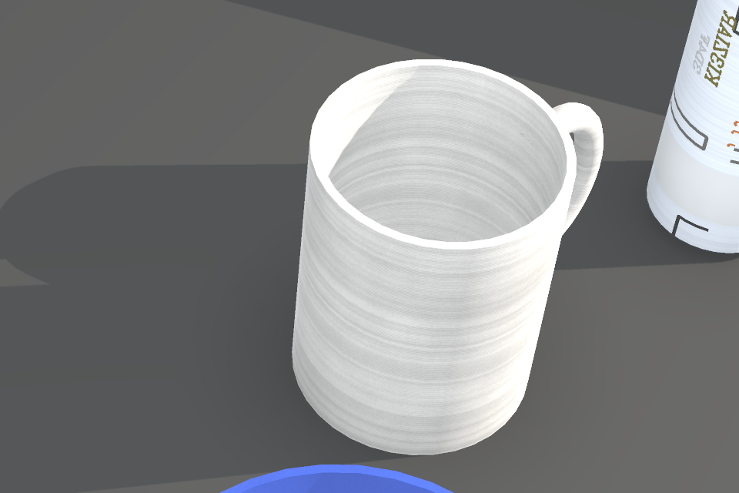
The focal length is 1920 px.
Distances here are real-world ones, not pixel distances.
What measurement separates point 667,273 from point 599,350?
4.8 cm

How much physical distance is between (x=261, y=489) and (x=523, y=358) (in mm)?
106

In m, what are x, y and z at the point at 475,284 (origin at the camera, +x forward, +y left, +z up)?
(0.578, -0.032, -0.011)

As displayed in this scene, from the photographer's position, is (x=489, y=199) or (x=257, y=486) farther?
(x=489, y=199)

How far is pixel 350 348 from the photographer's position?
61.1cm

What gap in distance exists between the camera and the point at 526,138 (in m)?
0.622

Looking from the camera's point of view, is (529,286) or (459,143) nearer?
(529,286)

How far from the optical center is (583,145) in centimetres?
64.9

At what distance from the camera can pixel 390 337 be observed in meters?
0.598

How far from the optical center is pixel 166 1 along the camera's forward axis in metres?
0.783

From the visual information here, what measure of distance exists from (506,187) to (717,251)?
0.347 feet

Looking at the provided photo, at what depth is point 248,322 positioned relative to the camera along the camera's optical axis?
2.207ft

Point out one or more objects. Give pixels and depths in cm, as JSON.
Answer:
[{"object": "mug", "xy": [419, 304], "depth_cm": 58.4}]

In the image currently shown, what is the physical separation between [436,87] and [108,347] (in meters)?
0.145

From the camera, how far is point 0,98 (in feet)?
2.420

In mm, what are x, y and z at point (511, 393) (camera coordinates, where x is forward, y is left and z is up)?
(639, -47, -49)

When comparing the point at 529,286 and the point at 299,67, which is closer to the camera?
the point at 529,286

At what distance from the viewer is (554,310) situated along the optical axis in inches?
27.11
